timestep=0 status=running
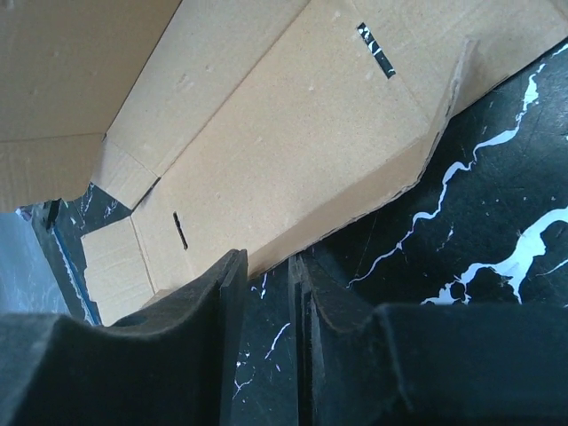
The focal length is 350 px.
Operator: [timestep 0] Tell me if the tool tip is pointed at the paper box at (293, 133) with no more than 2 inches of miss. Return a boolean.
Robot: true
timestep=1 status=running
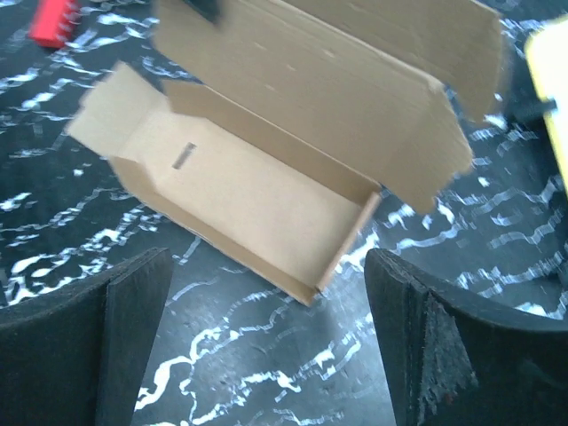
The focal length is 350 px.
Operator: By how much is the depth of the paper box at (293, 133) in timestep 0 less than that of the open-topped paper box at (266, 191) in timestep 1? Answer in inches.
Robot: 5.8 inches
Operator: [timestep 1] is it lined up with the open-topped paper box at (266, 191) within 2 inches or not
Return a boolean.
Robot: false
